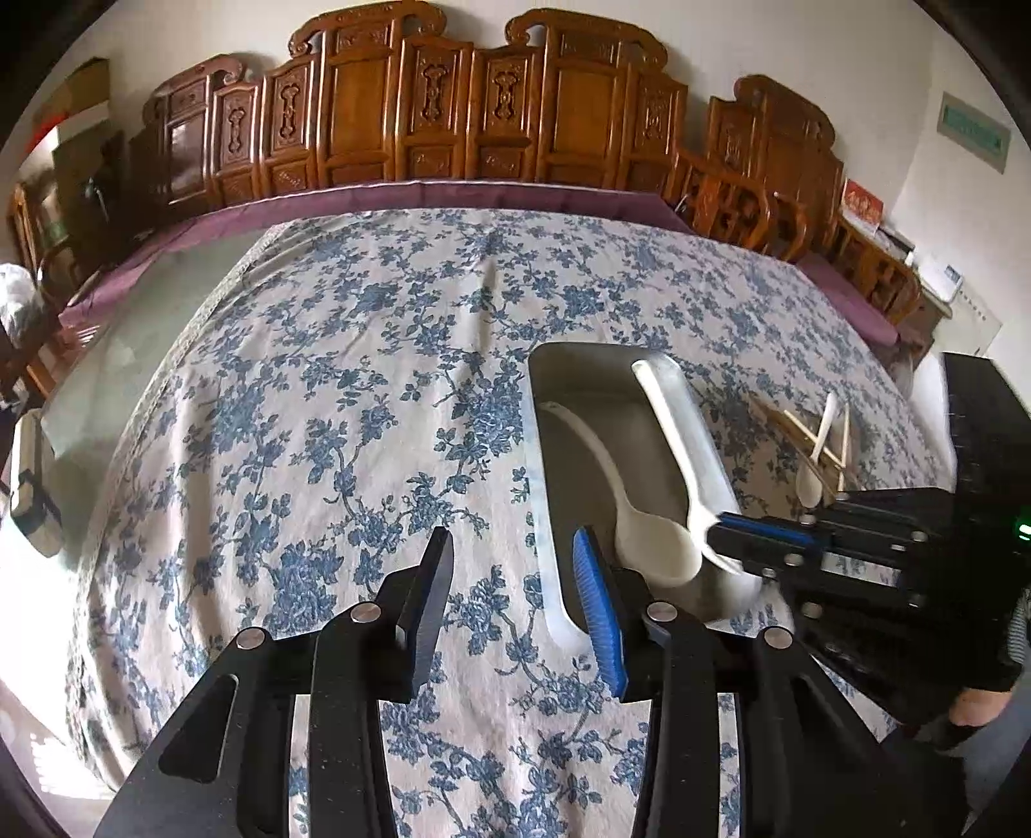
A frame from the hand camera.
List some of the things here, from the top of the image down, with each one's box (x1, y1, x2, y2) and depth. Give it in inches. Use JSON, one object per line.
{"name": "carved wooden armchair", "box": [664, 149, 776, 251], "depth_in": 32.9}
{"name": "purple seat cushion", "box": [60, 180, 695, 327], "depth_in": 38.9}
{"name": "carved wooden armchair", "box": [764, 190, 814, 264], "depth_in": 28.8}
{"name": "blue floral tablecloth", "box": [68, 210, 943, 838], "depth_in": 12.4}
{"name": "metal tray", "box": [522, 342, 762, 653], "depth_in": 11.5}
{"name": "white spoon", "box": [631, 359, 744, 574], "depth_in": 8.9}
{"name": "white spoon", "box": [538, 402, 702, 588], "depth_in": 9.0}

